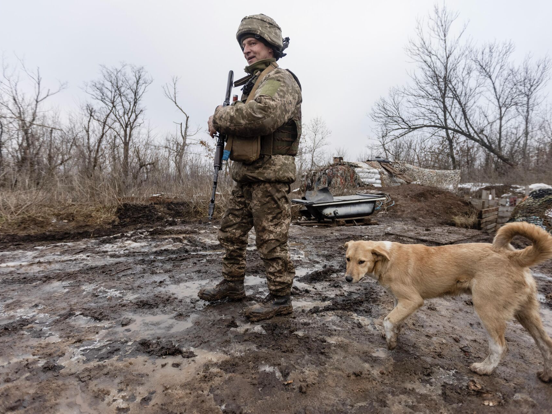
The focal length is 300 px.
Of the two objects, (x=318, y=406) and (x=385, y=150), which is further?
(x=385, y=150)

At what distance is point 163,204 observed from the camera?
33.2ft

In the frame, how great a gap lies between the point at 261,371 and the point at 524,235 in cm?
205

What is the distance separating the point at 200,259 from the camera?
5140 mm

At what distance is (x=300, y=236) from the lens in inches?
285

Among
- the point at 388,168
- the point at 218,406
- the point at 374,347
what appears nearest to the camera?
the point at 218,406

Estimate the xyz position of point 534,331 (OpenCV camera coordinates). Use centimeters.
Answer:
(185, 89, 211)

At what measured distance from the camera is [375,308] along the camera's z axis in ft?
10.5

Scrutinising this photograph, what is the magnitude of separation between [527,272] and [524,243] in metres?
5.74

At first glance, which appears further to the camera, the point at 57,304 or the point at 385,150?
the point at 385,150

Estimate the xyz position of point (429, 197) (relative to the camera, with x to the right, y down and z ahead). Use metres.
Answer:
(6.52, -0.40, 12.56)

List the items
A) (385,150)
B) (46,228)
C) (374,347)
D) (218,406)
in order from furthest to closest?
(385,150) → (46,228) → (374,347) → (218,406)

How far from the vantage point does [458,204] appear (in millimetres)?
12249

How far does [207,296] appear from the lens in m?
3.28

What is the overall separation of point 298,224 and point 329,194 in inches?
54.3

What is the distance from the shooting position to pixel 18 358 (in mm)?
2246

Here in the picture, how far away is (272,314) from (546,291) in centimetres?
351

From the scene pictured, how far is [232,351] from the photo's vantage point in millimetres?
2327

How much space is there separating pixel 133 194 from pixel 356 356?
10025 mm

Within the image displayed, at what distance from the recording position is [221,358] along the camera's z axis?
223 centimetres

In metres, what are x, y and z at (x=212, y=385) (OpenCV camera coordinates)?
(-0.41, 1.15, 1.94)

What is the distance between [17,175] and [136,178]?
147 inches

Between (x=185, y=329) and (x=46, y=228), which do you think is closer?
(x=185, y=329)
